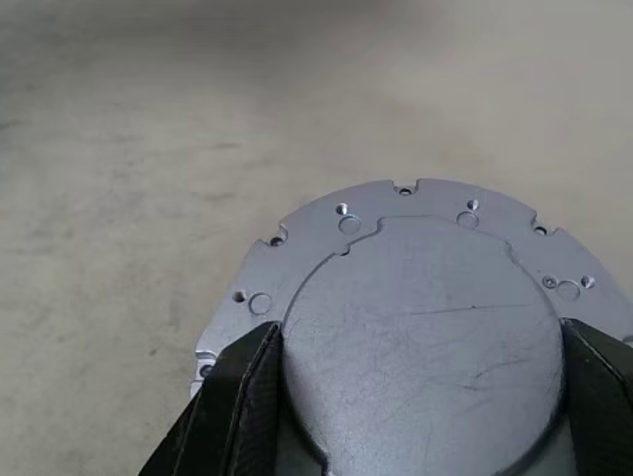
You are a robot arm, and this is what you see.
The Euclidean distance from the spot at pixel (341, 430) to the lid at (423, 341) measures 0.9 inches.
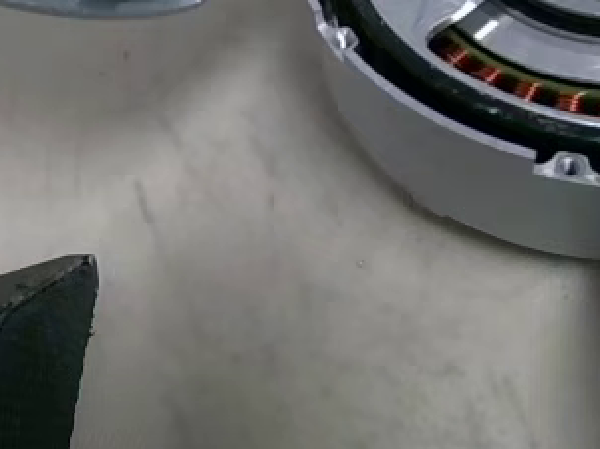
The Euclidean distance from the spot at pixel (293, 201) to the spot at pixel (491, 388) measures 1.4 inches.
